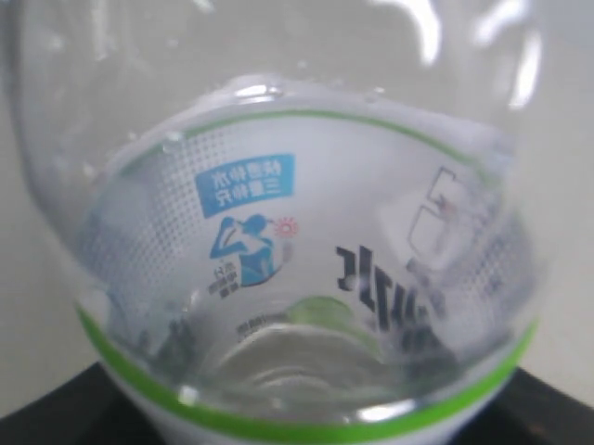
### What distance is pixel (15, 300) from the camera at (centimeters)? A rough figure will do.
24 centimeters, roughly.

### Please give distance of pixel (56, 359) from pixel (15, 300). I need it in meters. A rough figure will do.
My estimate is 0.05 meters.

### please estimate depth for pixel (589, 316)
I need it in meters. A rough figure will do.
Roughly 0.23 meters from the viewpoint.

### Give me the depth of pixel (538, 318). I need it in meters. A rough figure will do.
About 0.23 meters.

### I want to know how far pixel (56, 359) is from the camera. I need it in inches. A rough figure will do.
The camera is 9 inches from pixel (56, 359).

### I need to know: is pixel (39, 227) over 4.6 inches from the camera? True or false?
true

